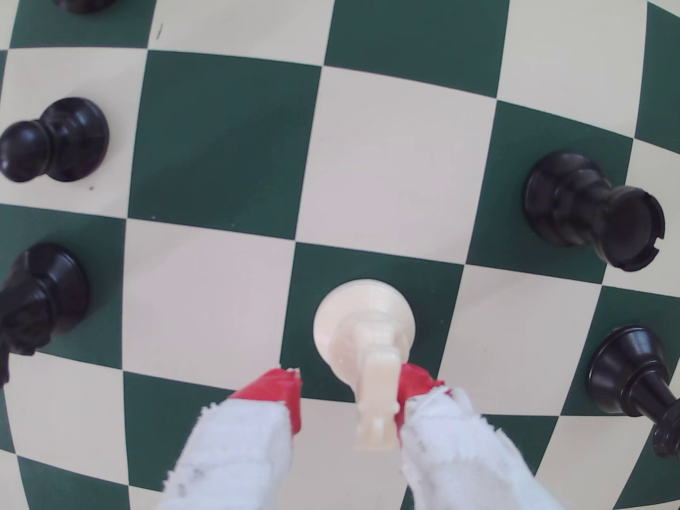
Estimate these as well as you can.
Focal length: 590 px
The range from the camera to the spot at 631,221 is 10cm.
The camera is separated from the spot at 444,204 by 13cm.
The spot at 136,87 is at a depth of 12cm.
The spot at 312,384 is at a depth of 14cm.
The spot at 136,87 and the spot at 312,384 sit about 8cm from each other.
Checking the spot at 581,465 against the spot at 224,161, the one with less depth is the spot at 224,161.
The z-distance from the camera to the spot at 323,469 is 14cm.
